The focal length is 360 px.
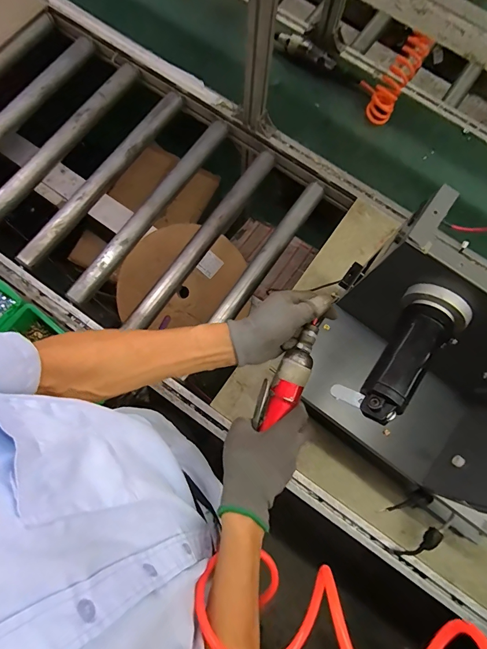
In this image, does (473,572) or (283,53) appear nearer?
(473,572)

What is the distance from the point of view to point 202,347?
43.0cm

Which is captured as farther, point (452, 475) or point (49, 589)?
point (452, 475)

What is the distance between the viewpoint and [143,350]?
0.419 m

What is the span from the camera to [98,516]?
0.875ft

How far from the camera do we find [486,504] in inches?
17.03

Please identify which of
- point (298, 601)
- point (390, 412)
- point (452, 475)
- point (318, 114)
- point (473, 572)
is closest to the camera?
point (390, 412)

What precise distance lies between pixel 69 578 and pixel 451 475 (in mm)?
506

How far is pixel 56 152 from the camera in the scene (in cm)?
90.5

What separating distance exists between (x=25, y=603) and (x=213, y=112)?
1.043 m

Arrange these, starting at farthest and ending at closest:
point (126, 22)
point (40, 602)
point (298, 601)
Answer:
point (298, 601) → point (126, 22) → point (40, 602)

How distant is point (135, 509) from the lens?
307mm

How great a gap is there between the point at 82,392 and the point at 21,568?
24.4 cm

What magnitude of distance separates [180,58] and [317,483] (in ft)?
4.388

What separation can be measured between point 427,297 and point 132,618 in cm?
40.2

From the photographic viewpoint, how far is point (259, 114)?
86.0cm

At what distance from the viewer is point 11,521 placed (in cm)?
20.4

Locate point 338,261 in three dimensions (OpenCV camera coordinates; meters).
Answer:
(0.217, -0.145, 0.825)

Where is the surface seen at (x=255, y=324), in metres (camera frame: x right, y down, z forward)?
(0.014, 0.000, 0.434)

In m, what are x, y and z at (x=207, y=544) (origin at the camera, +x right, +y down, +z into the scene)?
(-0.042, 0.253, 0.413)

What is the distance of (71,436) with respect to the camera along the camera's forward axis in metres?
0.293

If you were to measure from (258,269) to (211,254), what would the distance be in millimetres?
217

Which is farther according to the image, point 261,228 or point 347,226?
point 261,228
